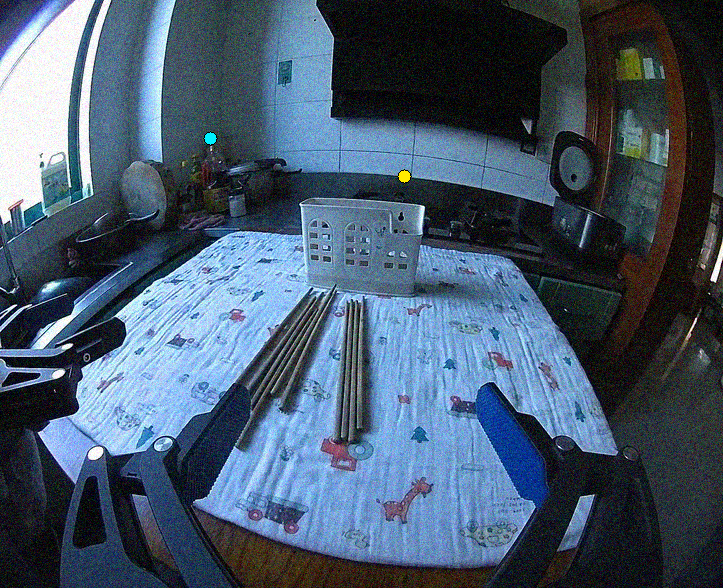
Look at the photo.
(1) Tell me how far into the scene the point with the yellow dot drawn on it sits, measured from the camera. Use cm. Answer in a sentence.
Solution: The camera depth at the point with the yellow dot drawn on it is 114.5 centimetres.
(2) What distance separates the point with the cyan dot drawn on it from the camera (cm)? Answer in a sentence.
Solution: Looking through the camera, the point with the cyan dot drawn on it is about 105.3 centimetres away.
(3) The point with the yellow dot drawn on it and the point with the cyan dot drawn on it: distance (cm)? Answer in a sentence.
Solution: Measured in 3D, the distance from the point with the yellow dot drawn on it to the point with the cyan dot drawn on it is 98.3 centimetres.
